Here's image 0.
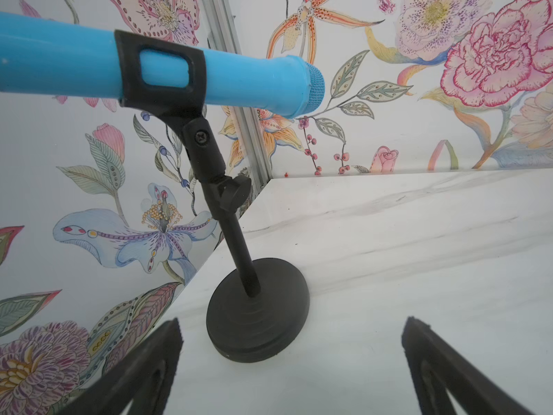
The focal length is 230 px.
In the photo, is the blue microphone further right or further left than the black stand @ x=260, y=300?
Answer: left
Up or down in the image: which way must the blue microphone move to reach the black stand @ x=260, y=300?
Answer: down
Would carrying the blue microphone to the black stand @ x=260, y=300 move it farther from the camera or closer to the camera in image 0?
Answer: farther
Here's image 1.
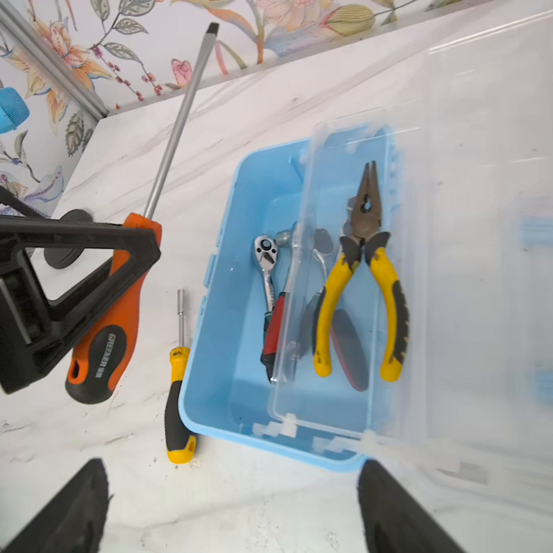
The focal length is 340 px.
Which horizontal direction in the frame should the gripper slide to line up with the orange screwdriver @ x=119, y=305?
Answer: left
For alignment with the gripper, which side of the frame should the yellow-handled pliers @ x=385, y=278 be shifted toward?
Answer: left
